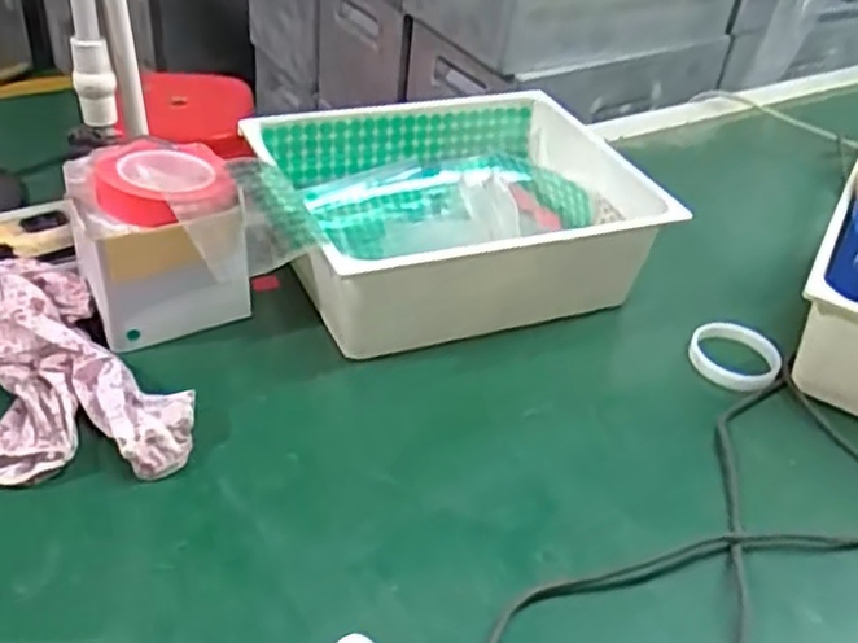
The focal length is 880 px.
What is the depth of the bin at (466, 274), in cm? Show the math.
Edge pixels: (297, 278), (682, 203)
Actual span: about 39.7 cm
Span in pixels = sqrt((682 - 297)^2 + (278 - 203)^2) = 392 px
Depth = focal length * actual span / span in pixels = 880 * 39.7 / 392 = 89.1 cm
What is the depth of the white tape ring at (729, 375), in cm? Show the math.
Edge pixels: (687, 356), (781, 356)
Actual span: about 9.0 cm
Span in pixels = 781 - 687 = 94 px
Depth = focal length * actual span / span in pixels = 880 * 9.0 / 94 = 84.3 cm
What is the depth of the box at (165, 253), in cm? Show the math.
Edge pixels: (137, 140), (184, 336)
Actual span: about 18.0 cm
Span in pixels = sqrt((184 - 137)^2 + (336 - 140)^2) = 202 px
Depth = focal length * actual span / span in pixels = 880 * 18.0 / 202 = 78.4 cm
